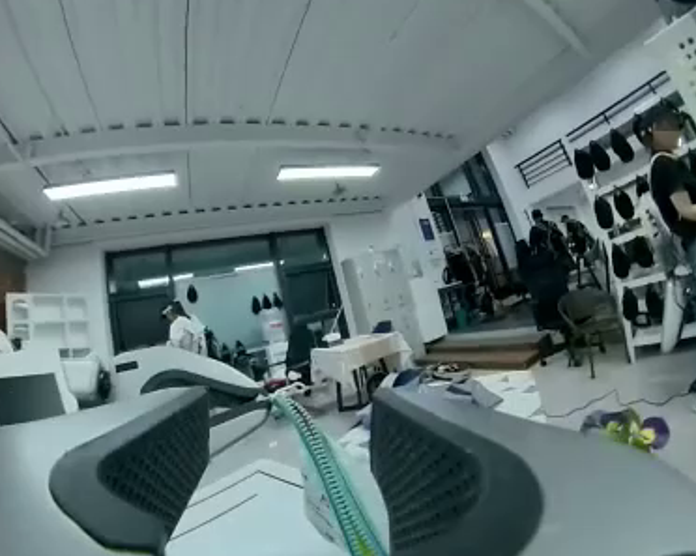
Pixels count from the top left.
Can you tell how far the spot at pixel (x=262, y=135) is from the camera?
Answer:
Estimated at 2.27 m.
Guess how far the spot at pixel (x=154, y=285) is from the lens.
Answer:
About 3.52 m.
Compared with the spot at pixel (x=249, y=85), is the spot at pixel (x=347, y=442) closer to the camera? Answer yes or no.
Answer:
Yes.
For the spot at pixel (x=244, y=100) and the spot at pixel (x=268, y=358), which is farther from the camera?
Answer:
The spot at pixel (x=268, y=358) is further.
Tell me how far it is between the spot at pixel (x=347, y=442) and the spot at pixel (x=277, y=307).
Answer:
approx 3.44 m
